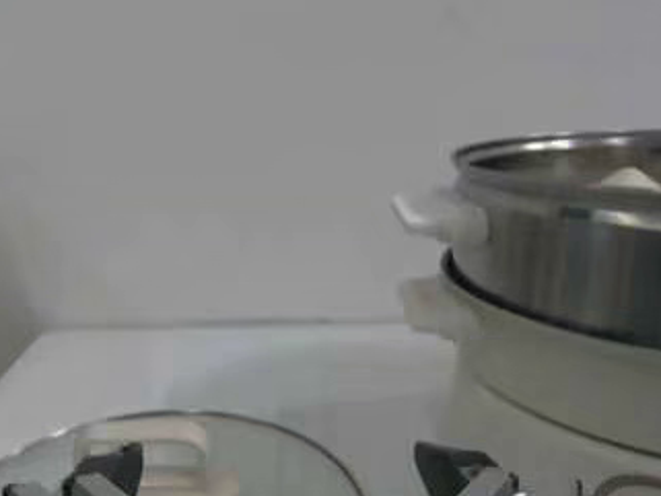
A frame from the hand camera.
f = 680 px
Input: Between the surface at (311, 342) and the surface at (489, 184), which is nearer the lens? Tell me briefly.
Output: Going with the surface at (489, 184).
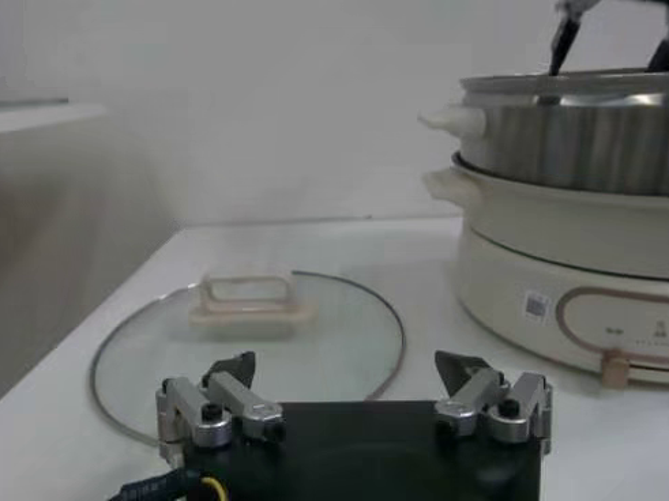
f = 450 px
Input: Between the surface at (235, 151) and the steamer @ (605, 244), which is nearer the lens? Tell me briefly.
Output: Going with the steamer @ (605, 244).
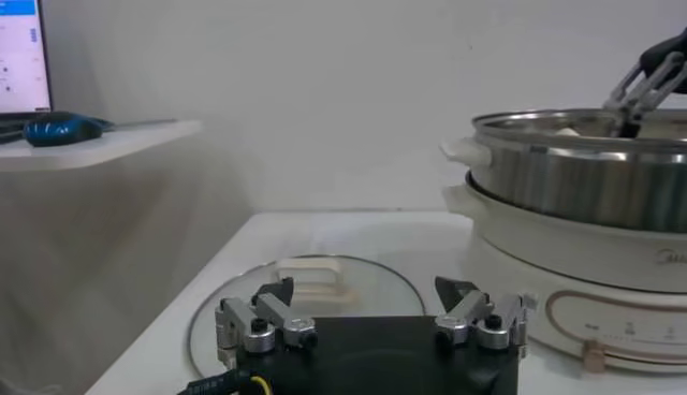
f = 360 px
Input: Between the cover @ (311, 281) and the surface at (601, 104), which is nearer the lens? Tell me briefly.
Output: Going with the cover @ (311, 281).
